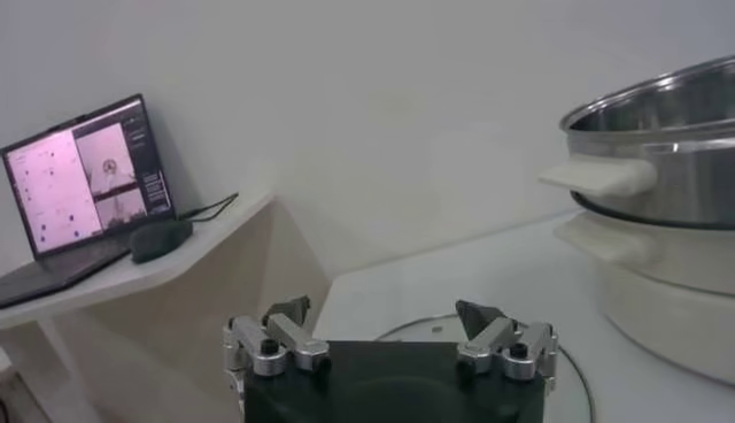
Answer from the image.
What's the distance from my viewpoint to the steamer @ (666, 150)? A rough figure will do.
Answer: 265 millimeters
